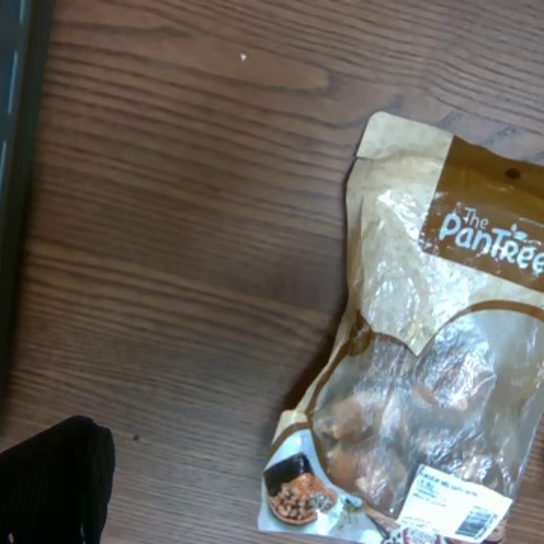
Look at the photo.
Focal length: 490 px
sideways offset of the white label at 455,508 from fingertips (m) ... right 0.059
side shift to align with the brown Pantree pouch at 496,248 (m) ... right 0.075
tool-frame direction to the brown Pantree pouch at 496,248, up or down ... down
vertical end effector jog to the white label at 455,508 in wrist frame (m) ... down 0.146
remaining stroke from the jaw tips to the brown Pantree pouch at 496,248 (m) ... 0.146
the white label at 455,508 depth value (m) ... 0.250
